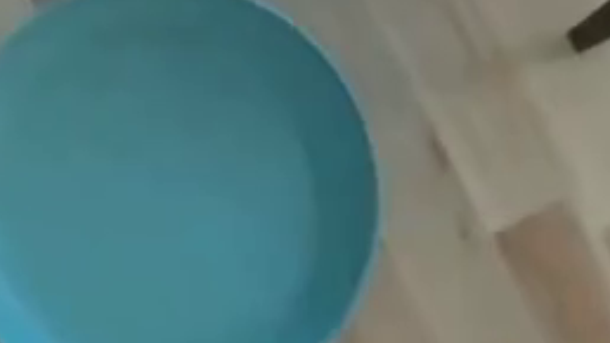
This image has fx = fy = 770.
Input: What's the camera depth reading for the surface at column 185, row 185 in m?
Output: 0.346
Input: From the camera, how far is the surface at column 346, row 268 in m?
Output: 0.330
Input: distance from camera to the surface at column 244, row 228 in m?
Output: 0.344
